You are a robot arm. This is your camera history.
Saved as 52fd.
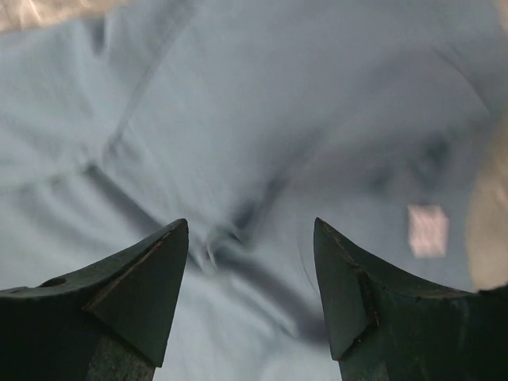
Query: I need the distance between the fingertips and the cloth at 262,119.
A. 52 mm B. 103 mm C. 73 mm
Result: C. 73 mm
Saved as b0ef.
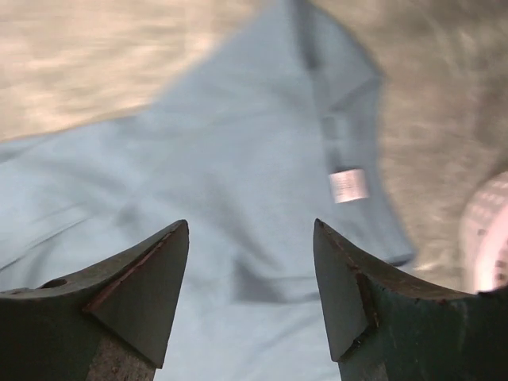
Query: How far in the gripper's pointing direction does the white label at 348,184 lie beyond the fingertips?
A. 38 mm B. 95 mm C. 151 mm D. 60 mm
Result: B. 95 mm
